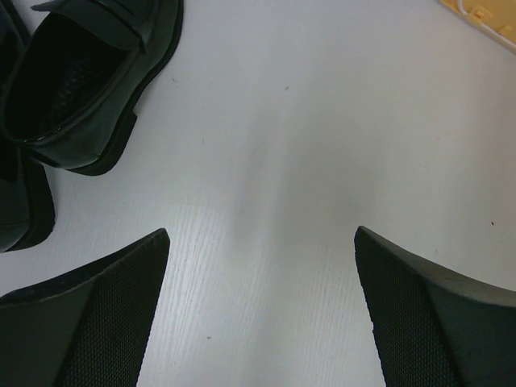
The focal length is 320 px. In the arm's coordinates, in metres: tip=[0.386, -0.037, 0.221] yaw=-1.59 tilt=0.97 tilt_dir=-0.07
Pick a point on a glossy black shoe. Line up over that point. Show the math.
Glossy black shoe: pixel (26, 197)
Where the gripper would land: (247, 227)
Error right in the image ≈ -0.217 m
Error up in the image ≈ 0.029 m
Image right, in the arm's axes = (cos(yaw), sin(yaw)) = (cos(-1.59), sin(-1.59)) = (-0.019, -1.000)
Image up, in the arm's axes = (-sin(yaw), cos(yaw)) = (1.000, -0.019)
Move = error right * image right + error up * image up = -0.217 * (-0.019, -1.000) + 0.029 * (1.000, -0.019) = (0.033, 0.216) m
New position = tip + move = (0.386, -0.037) + (0.033, 0.216) = (0.419, 0.179) m
Distance to move = sqrt(0.033^2 + 0.216^2) = 0.219 m
Lined up to begin with (within 0.02 m)? 0.219 >= 0.02, so no
